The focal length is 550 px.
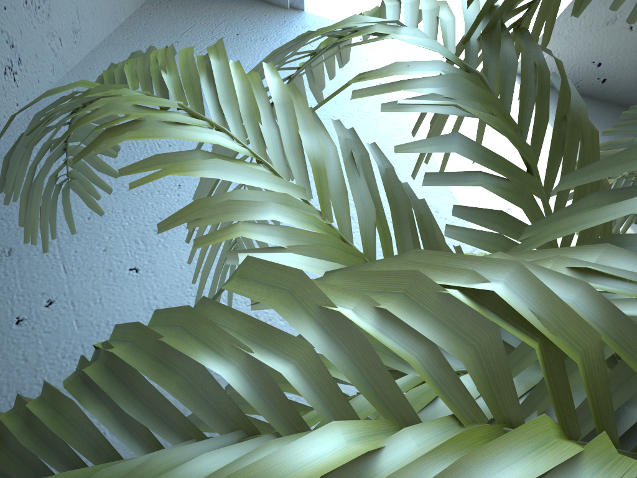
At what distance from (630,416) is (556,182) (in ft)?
4.15

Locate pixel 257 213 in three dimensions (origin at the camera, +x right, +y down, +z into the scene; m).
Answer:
(-0.04, -0.02, 0.32)

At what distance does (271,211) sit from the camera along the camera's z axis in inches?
12.7

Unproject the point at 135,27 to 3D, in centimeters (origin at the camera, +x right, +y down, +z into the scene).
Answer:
(-49, -56, 147)

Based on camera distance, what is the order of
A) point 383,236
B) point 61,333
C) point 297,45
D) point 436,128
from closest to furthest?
point 383,236 < point 297,45 < point 436,128 < point 61,333

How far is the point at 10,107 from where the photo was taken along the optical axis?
3.68ft

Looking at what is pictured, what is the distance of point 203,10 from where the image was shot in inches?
63.1

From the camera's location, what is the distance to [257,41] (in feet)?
5.06

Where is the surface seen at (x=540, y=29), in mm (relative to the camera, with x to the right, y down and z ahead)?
(175, -165, 435)

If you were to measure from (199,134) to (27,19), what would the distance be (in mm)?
977

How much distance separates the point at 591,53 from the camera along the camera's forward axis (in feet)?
4.87

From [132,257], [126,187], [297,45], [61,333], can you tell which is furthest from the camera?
[126,187]

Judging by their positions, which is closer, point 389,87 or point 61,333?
point 389,87

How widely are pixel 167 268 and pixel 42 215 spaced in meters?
0.39

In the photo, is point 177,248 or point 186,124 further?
point 177,248

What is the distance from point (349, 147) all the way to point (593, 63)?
1.44 m

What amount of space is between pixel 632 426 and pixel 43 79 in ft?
4.24

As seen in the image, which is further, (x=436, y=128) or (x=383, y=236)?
(x=436, y=128)

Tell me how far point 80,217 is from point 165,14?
2.61ft

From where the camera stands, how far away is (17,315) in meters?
0.86

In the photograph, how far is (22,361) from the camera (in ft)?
2.66

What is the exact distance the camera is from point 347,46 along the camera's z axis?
36 cm

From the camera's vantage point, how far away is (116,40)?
55.7 inches
